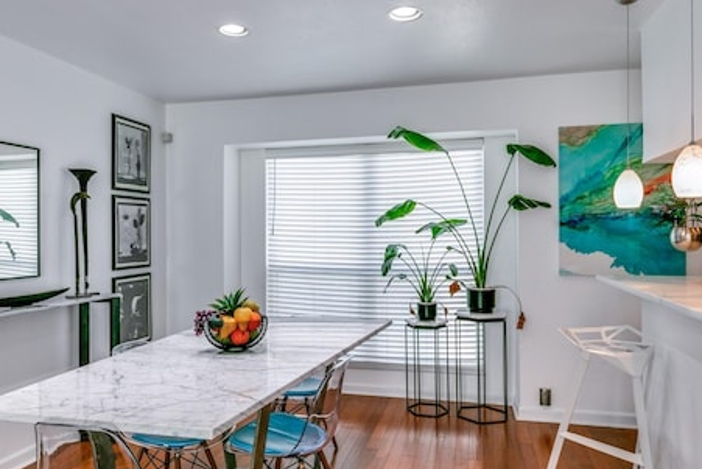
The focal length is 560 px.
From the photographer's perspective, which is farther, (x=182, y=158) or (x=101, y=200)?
(x=182, y=158)

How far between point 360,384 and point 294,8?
10.3ft

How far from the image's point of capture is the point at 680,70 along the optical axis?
257 centimetres

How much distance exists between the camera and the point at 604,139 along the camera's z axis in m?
3.97

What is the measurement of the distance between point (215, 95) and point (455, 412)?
3172 mm

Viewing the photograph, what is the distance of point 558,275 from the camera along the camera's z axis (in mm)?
4087

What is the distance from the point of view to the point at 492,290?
4149 millimetres

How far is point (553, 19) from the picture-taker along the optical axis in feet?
9.72

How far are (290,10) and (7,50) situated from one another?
171 cm

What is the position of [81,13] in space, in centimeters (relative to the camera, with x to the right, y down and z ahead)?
(-136, -112, 277)

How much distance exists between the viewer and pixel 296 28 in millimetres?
3040

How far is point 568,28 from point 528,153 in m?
1.00

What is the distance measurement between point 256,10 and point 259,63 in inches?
35.6

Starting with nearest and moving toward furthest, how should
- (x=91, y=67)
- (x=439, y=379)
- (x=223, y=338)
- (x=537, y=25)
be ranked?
(x=223, y=338), (x=537, y=25), (x=91, y=67), (x=439, y=379)

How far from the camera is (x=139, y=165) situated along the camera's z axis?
4414 millimetres

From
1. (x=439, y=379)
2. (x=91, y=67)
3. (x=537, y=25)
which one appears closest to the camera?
(x=537, y=25)

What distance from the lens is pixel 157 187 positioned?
4.73 meters

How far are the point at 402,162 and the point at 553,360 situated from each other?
1932mm

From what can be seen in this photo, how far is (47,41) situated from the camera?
3.19 m

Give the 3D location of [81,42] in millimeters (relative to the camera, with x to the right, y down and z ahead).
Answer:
(-1576, -1119, 3210)

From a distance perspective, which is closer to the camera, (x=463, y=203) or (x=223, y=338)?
(x=223, y=338)

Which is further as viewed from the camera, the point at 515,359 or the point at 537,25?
the point at 515,359

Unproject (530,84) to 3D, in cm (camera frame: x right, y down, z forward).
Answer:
(131, -110, 412)
